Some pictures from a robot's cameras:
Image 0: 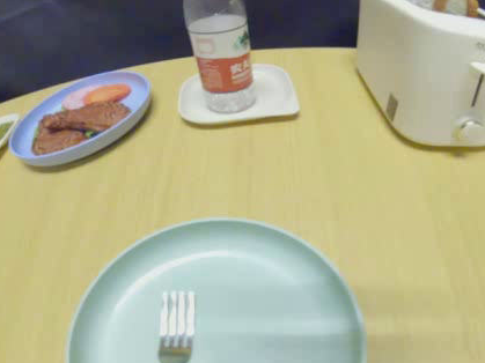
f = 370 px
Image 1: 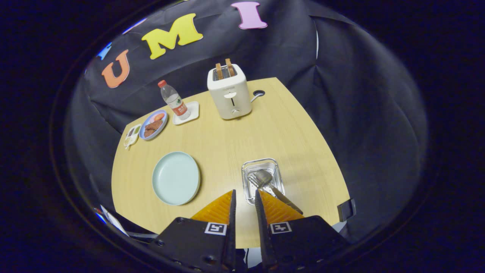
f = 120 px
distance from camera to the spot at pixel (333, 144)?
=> 28.4 inches.
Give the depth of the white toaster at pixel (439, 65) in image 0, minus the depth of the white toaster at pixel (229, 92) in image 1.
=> -2.0 inches.
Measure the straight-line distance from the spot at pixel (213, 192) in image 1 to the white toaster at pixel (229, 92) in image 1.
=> 13.3 inches.
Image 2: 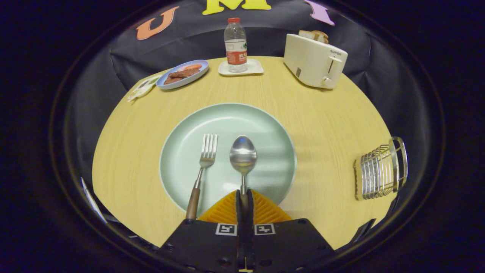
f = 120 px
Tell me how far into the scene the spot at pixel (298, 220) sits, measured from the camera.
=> 2.5 inches.
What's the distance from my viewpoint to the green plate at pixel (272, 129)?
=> 7.7 inches.
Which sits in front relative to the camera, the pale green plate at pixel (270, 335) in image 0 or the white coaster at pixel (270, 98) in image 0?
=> The pale green plate.
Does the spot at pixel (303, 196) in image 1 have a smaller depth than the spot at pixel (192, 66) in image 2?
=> Yes.
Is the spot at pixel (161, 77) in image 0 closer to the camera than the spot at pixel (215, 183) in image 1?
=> No.
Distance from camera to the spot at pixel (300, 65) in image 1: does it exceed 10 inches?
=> Yes.
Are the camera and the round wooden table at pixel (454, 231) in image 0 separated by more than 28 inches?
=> No.
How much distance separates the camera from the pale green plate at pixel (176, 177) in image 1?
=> 13.4 inches.
